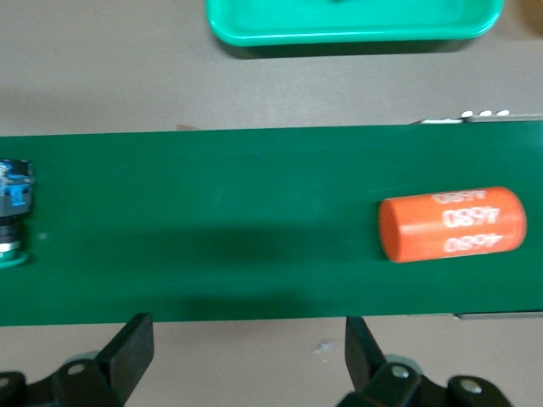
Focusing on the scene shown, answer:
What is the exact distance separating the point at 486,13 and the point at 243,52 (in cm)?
21.5

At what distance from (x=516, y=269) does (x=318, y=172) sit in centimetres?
17.7

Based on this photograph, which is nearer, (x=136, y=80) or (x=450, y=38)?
(x=450, y=38)

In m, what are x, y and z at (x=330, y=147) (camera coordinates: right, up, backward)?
(0.042, 0.043, -0.245)

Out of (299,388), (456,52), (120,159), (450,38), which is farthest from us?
(299,388)

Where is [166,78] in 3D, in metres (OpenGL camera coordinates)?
(-0.101, 0.120, -0.309)

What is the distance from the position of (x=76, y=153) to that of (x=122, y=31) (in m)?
0.137

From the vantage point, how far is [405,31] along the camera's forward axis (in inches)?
11.01

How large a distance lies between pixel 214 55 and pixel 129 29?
3.26 inches

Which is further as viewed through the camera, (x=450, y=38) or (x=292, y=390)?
(x=292, y=390)

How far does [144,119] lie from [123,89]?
34 mm

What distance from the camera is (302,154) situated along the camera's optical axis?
0.806 ft

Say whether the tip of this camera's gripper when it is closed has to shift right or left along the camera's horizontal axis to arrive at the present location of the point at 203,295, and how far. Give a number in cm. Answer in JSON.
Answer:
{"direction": "left", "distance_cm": 4.4}

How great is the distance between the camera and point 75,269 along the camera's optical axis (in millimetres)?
254

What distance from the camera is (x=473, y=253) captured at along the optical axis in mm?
220

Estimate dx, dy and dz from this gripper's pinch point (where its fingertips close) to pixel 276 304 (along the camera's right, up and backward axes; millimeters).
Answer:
(13, -19, -94)

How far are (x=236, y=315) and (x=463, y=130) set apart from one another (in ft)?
0.736

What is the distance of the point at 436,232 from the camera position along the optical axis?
209 mm

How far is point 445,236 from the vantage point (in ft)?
0.688

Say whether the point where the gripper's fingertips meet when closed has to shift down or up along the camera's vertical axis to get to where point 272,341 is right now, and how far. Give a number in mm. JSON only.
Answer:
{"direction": "down", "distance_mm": 81}

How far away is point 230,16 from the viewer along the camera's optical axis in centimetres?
29.5

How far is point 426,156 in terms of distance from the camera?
9.71 inches

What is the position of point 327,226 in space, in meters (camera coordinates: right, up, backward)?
(0.042, -0.017, -0.252)

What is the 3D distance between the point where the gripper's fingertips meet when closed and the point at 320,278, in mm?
103

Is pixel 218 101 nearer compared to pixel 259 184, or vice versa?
pixel 259 184

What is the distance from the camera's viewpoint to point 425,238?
0.690ft

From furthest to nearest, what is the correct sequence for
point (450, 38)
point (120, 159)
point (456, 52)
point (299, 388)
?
point (299, 388) > point (456, 52) > point (450, 38) > point (120, 159)
